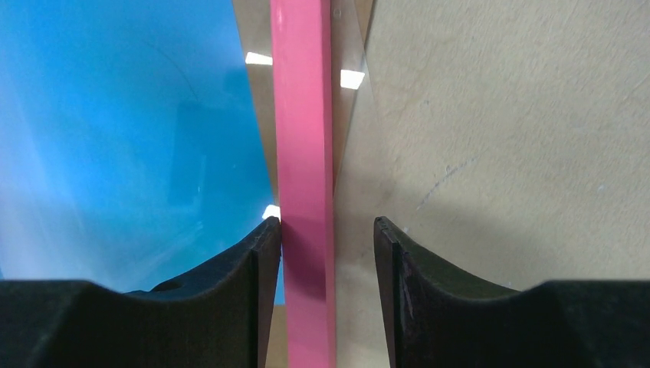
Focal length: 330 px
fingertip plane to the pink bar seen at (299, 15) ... 2 inches
